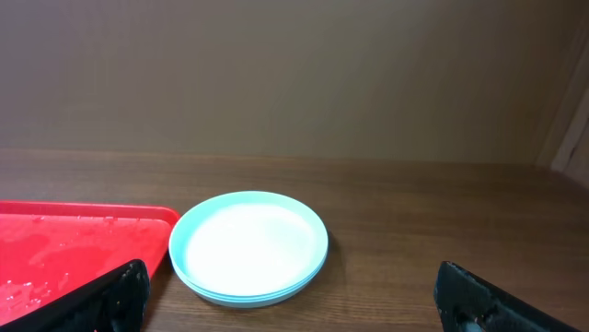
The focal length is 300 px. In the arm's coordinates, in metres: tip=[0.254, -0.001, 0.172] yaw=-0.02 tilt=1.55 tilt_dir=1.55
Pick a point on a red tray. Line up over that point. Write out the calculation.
Red tray: at (66, 240)
Going straight down, the gripper lands: below the picture
Error right in the picture: about -0.278 m
Error up in the picture: about 0.221 m
Picture right, in the arm's axes = (cos(yaw), sin(yaw)) = (cos(-0.02), sin(-0.02)) = (1.000, -0.020)
Picture up, in the arm's axes = (-sin(yaw), cos(yaw)) = (0.020, 1.000)
Move = error right * picture right + error up * picture up = -0.278 * (1.000, -0.020) + 0.221 * (0.020, 1.000) = (-0.274, 0.227) m
New position = tip + move = (0.254, -0.001) + (-0.274, 0.227) = (-0.020, 0.226) m
Distance to move = sqrt((-0.274)^2 + 0.227^2) = 0.356 m
Lined up to begin with (within 0.02 m)? 0.356 >= 0.02, so no
